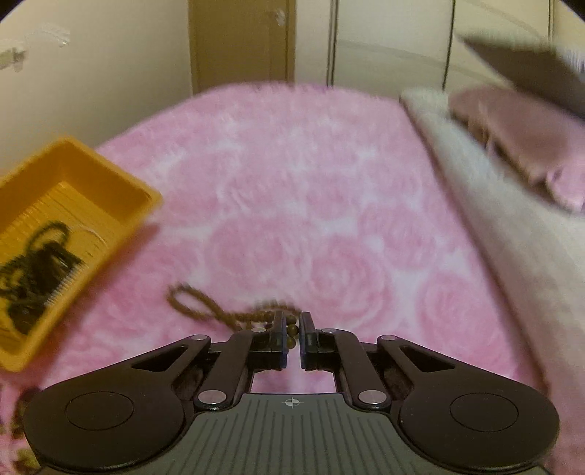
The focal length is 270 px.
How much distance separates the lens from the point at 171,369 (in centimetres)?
6.5

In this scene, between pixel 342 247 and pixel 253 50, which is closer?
pixel 342 247

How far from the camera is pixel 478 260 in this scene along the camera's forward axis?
0.300 meters

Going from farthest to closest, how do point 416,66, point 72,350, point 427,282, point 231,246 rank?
point 416,66 → point 231,246 → point 427,282 → point 72,350

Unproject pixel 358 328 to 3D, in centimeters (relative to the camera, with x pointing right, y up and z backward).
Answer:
(5.8, -6.7, -23.0)

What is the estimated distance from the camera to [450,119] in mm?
523

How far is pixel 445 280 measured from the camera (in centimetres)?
27.5

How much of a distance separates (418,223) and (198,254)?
0.291m

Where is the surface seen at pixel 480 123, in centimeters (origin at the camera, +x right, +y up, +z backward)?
(36.8, 25.2, -39.2)

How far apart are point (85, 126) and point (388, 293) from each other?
1.679 metres

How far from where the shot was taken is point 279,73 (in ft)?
5.721

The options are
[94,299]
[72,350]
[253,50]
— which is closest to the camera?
[72,350]

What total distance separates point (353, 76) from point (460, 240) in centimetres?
187.4

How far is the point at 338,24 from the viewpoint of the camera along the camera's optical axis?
141.1 centimetres

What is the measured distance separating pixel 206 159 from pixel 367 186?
29.7 centimetres

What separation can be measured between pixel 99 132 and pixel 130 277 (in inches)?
60.61

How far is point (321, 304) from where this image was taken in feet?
0.820

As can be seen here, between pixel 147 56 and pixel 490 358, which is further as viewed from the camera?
pixel 147 56

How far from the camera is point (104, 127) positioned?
3.993 feet

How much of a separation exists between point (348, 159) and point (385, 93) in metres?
1.679

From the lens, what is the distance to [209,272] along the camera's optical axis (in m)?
0.272

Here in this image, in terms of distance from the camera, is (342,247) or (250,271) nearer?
(250,271)

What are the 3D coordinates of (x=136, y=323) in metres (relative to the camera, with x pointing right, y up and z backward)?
(-0.142, -0.064, -0.213)
